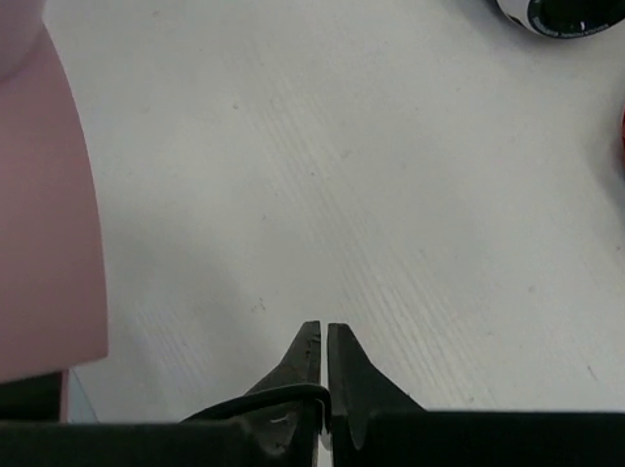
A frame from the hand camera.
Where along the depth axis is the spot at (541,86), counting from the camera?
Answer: 0.336 m or so.
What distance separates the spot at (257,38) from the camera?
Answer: 0.342 m from the camera.
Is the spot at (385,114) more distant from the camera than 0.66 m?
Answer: No.
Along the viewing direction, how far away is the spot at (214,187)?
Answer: Around 0.325 m.
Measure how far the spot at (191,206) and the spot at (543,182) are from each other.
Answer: approx 0.223 m
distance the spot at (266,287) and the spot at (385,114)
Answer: roughly 0.134 m
